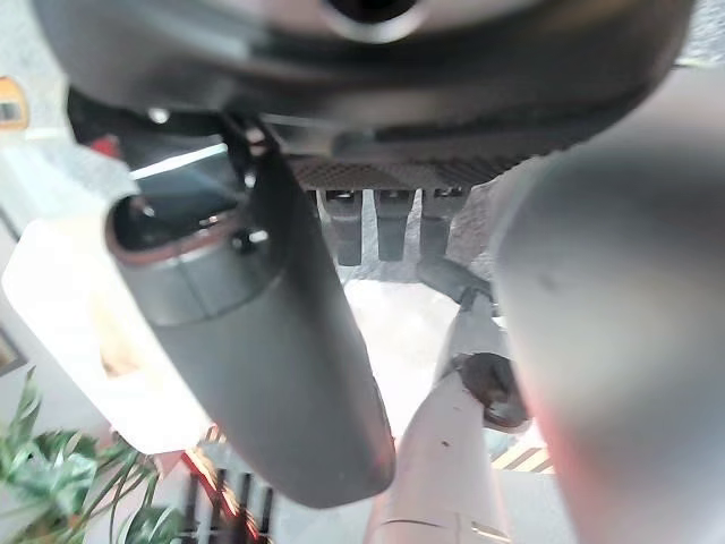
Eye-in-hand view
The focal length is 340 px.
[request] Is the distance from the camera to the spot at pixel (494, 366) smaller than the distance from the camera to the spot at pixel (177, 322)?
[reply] nope
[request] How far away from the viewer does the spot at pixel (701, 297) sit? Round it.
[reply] 0.09 meters
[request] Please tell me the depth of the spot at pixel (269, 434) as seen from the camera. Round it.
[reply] 0.08 meters
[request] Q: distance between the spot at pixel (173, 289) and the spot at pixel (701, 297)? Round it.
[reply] 0.13 meters
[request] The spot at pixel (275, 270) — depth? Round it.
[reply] 0.06 meters
